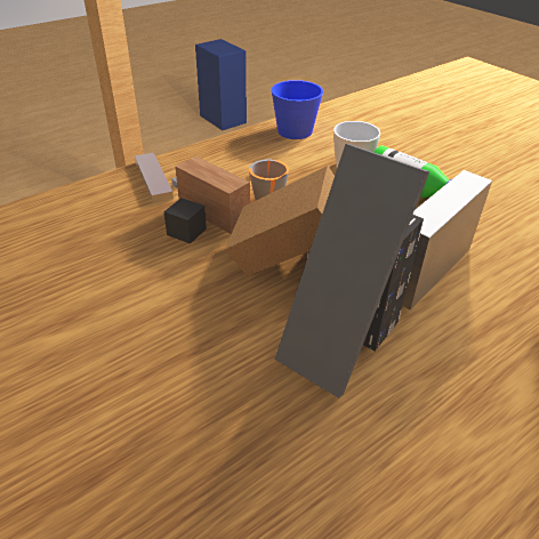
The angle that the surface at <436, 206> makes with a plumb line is 90 degrees.
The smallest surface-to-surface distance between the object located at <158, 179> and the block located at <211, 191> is 2cm.
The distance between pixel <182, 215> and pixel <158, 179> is 14cm.
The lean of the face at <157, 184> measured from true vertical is 90 degrees.
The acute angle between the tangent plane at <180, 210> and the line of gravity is 89 degrees.
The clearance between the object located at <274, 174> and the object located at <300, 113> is 16cm.
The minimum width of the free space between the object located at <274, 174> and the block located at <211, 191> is 3cm.
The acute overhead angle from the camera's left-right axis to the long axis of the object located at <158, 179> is 68 degrees.
